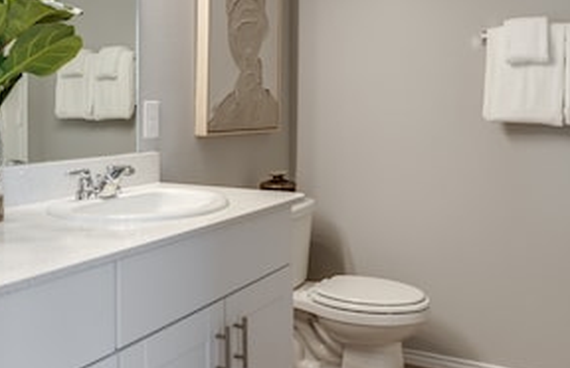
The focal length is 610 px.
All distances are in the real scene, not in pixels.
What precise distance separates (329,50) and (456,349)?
142cm

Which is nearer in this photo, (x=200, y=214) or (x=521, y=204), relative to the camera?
(x=200, y=214)

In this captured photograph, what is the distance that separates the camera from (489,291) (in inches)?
105

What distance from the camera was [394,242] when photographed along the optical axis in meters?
2.80

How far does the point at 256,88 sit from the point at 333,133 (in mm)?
506

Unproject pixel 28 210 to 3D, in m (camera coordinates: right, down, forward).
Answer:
(-0.66, 0.07, 1.52)

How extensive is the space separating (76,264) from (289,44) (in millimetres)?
2072

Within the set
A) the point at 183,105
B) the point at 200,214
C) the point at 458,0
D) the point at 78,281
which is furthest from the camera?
the point at 458,0

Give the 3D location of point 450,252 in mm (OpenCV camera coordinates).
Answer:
(691, 277, 2713)

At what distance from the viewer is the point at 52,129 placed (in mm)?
1663

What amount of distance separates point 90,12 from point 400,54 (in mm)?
1439

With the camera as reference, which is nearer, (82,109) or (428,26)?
(82,109)

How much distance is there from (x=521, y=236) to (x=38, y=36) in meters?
2.06

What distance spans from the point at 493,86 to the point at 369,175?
669mm

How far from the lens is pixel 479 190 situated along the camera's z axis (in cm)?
263

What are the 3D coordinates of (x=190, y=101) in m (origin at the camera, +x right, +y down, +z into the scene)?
(-0.35, -0.31, 2.21)

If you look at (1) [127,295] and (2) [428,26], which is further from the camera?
(2) [428,26]

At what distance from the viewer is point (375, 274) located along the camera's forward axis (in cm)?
286

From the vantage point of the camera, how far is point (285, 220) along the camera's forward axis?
6.07 feet

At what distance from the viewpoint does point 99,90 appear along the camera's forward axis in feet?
5.97

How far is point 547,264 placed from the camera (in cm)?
256

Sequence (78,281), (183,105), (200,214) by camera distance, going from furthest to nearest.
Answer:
1. (183,105)
2. (200,214)
3. (78,281)

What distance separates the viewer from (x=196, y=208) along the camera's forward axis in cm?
153
